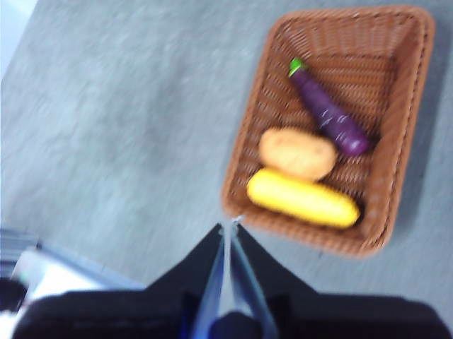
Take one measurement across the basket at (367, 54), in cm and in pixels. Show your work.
Real span ≈ 19.1 cm
Edges: (249, 98), (412, 138)
Span in pixels = √((412 - 249)² + (138 - 98)²) = 168 px
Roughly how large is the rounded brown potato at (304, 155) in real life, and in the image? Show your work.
Real span ≈ 9.1 cm
Edges: (260, 141), (333, 165)
Span in pixels = √((333 - 260)² + (165 - 141)²) = 77 px
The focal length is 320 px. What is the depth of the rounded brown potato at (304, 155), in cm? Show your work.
Depth = focal length × real span / span in pixels = 320 × 9.1 / 77 = 37.8 cm
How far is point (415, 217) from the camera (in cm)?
36.2
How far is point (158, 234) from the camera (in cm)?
49.6
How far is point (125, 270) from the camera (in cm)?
50.4
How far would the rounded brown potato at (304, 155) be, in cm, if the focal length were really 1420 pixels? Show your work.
Depth = focal length × real span / span in pixels = 1420 × 9.1 / 77 = 167.8 cm
